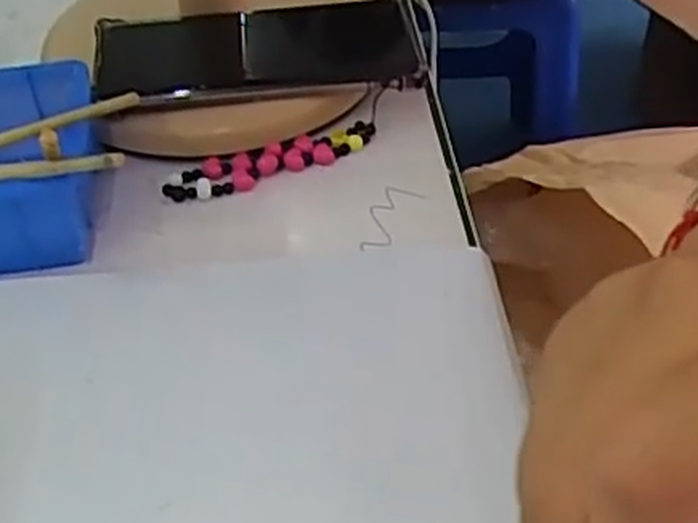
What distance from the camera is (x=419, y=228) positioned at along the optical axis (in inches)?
16.44

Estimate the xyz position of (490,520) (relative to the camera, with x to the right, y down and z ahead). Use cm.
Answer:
(4.7, 8.7, 30.8)

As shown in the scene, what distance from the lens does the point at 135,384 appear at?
0.358 m

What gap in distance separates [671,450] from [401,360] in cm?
22.6

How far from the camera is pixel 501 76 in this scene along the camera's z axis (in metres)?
1.604

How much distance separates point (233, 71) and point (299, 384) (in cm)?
23.5

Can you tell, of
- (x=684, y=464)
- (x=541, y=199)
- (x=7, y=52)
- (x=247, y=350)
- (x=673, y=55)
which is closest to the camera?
(x=684, y=464)

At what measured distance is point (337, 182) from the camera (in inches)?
17.54

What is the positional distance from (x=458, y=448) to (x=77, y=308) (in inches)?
6.75

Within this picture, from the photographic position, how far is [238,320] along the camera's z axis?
1.240 ft

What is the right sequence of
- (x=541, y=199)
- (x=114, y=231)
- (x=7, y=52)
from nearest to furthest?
(x=114, y=231) < (x=7, y=52) < (x=541, y=199)

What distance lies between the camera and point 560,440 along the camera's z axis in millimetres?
169

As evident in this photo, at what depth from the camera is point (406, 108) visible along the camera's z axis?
468 mm

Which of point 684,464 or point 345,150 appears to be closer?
point 684,464

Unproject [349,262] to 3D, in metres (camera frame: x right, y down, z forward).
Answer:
(0.000, 0.000, 0.401)

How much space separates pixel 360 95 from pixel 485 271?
12.1 centimetres

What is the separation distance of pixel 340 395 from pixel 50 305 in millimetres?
134

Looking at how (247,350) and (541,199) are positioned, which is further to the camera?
(541,199)

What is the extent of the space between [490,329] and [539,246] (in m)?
0.565

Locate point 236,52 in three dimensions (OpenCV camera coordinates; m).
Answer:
(-0.064, -0.119, 0.522)

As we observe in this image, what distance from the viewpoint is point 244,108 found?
455 millimetres

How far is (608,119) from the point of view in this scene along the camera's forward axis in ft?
5.263
